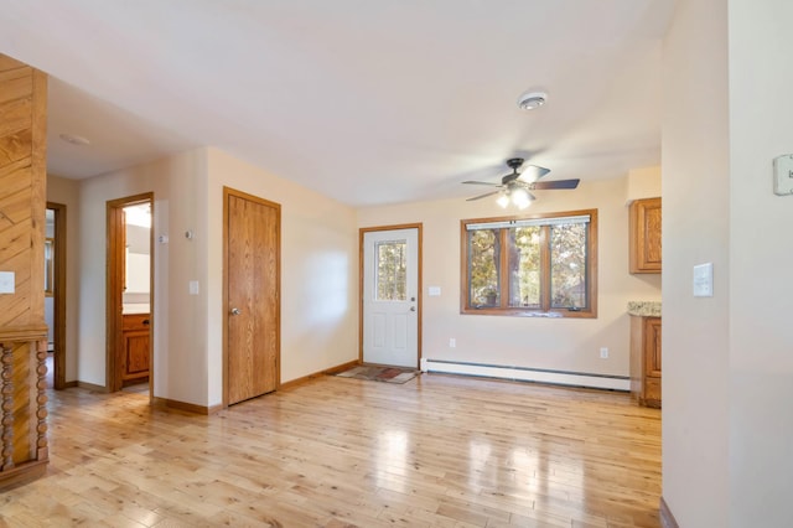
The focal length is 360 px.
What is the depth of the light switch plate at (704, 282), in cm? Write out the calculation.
Edge pixels: (703, 263), (703, 297)
Actual size ≈ 12.4 cm
Size in pixels = 297 - 263 = 34 px
Depth = focal length * actual size / size in pixels = 360 * 12.4 / 34 = 131.3 cm
